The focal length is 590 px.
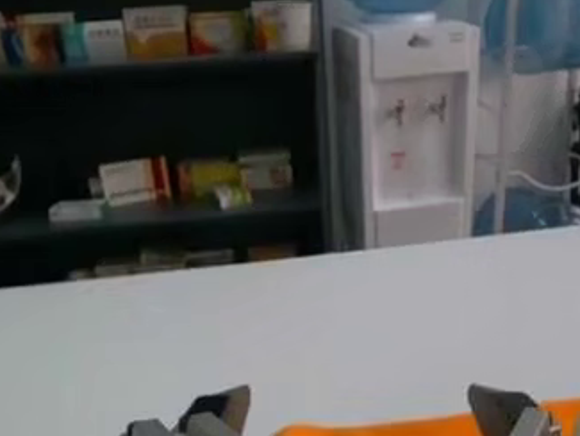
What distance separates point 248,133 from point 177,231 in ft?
1.171

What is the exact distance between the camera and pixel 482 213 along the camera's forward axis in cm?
170.8

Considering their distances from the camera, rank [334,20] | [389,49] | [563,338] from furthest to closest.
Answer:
1. [334,20]
2. [389,49]
3. [563,338]

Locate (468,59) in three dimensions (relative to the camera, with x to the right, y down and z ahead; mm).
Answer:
(411, -361, 1352)

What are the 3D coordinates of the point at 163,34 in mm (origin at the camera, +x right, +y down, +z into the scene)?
(-310, -449, 1522)

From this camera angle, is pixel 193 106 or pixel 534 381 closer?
pixel 534 381

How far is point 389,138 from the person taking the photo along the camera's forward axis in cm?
141.8

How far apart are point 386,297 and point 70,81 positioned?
55.82 inches

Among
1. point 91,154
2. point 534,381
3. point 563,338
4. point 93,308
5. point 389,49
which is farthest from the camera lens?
point 91,154

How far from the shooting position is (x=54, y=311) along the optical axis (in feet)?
1.455

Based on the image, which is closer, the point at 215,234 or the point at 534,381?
the point at 534,381

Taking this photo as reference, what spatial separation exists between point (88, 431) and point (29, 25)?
1437mm

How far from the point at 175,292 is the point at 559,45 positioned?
1232mm

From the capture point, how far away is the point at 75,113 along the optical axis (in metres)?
1.645

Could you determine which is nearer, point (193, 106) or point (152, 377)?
point (152, 377)

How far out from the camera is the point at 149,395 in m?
0.342

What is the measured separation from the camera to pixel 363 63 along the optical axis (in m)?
1.322

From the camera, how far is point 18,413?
338 millimetres

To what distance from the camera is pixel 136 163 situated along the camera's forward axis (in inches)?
63.95

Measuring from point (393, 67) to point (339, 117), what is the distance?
0.259 metres

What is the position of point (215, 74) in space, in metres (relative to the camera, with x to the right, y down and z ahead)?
(-0.198, -0.383, 1.637)

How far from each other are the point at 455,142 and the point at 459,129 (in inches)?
1.28

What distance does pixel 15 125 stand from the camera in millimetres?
1644
